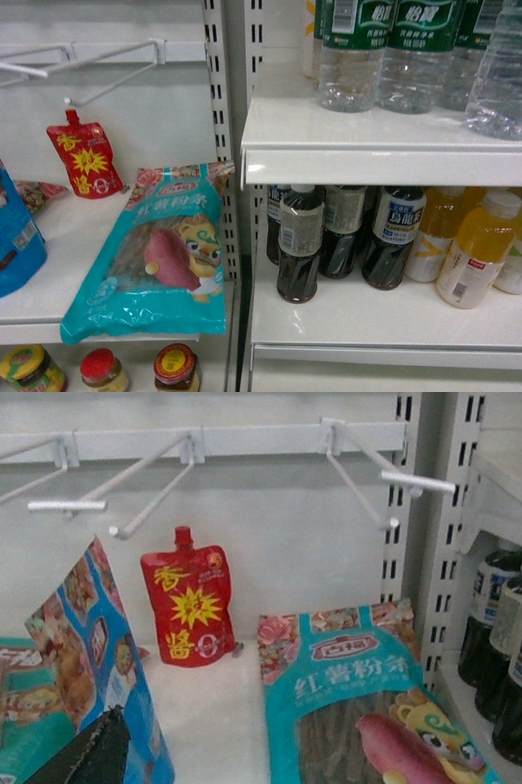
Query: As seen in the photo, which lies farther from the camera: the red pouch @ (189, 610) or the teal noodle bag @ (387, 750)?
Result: The red pouch is the farther one.
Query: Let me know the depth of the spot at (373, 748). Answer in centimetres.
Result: 43.5 cm or so.
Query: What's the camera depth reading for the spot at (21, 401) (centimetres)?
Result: 55.3 cm or so.
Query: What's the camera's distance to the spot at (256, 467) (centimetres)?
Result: The depth is 58.8 cm.
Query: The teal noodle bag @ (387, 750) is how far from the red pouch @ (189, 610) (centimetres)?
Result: About 28.7 cm apart.
